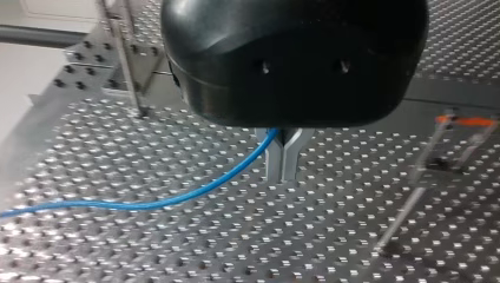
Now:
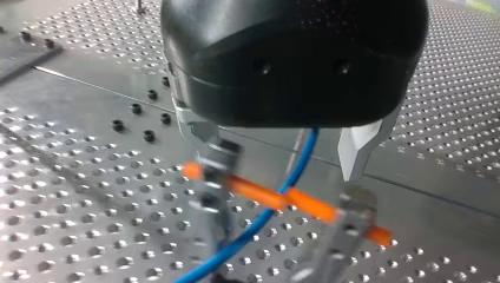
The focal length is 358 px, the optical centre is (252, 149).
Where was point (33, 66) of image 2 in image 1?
[156, 72]
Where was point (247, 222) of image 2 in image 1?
[353, 147]
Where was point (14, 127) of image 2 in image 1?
[179, 119]
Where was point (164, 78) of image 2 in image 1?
hidden
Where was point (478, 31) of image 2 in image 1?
out of view
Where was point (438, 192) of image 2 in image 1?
[463, 102]
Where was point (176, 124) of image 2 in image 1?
hidden
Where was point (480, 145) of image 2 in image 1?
[483, 61]
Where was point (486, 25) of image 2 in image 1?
out of view
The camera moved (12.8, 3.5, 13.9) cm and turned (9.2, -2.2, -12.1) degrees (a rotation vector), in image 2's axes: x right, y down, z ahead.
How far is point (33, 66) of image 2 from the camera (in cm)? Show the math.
Same point in image 1: (156, 72)
Lens distortion: small
With the camera's turn undone = (156, 72) rotated by (-9.2, 2.2, 12.1) degrees = (184, 114)
Disparity in x = 184 - 33 = 151 px
Pixels from centre = 184 - 252 = -68 px
Depth = (focal length × move right - pixels from centre × move ahead) / disparity = (358 × 12.8 - (-68) × 13.9) / 151 = (4582.4 - (-945.2)) / 151 = 5527.6 / 151 = 36.6 cm
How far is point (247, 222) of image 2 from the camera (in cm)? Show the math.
Same point in image 1: (353, 147)
Lens distortion: small
With the camera's turn undone = (353, 147) rotated by (-9.2, 2.2, 12.1) degrees = (362, 228)
Disparity in x = 362 - 247 = 115 px
Pixels from centre = 362 - 252 = 110 px
Depth = (focal length × move right - pixels from centre × move ahead) / disparity = (358 × 12.8 - 110 × 13.9) / 115 = (4582.4 - 1529) / 115 = 3053.4 / 115 = 26.6 cm
